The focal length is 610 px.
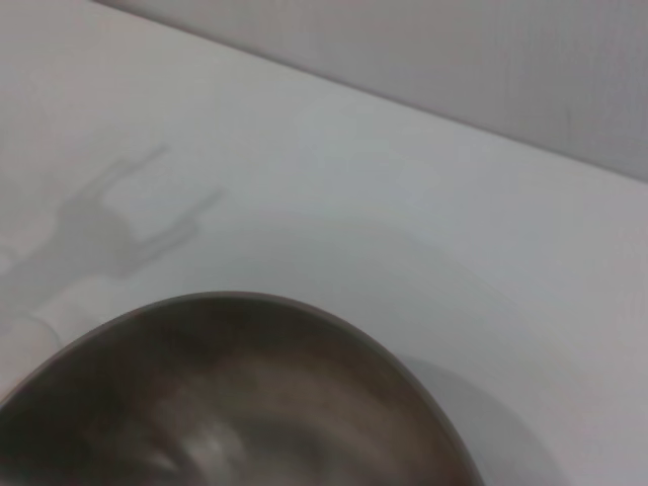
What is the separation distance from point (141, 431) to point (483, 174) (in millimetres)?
248

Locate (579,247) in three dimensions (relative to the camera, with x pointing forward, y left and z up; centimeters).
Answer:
(34.7, -14.0, -0.2)

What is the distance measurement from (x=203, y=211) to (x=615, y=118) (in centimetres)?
25.6

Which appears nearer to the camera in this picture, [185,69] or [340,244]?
[340,244]

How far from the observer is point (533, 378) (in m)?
0.307

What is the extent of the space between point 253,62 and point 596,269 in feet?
0.971

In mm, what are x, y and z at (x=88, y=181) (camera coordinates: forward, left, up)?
(434, 170, 44)

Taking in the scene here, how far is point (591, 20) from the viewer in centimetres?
31.5

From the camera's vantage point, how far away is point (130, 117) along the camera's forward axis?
0.467m

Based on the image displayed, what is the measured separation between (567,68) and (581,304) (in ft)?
0.428

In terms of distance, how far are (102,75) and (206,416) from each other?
0.322m

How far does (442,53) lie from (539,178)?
98mm

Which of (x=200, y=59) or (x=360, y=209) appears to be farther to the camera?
(x=200, y=59)

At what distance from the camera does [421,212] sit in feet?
1.239

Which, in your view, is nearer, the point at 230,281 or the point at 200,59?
the point at 230,281

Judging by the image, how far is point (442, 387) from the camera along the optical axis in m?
0.311

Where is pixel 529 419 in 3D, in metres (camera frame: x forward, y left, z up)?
(0.296, -0.095, -0.084)

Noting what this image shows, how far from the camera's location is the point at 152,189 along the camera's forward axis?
0.421 m

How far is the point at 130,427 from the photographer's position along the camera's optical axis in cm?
29.7

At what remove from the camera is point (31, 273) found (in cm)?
39.5

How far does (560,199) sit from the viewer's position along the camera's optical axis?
0.368 meters
